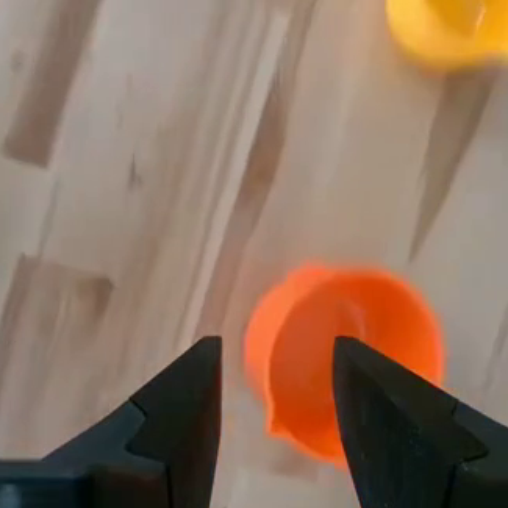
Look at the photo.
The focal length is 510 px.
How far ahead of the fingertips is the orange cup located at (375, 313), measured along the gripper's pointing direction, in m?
About 0.138 meters along the axis.
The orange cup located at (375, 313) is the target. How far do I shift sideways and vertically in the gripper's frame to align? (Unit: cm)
Aligning the claw with the orange cup located at (375, 313) in the end effector's frame takes 5.9 centimeters right and 5.1 centimeters down.
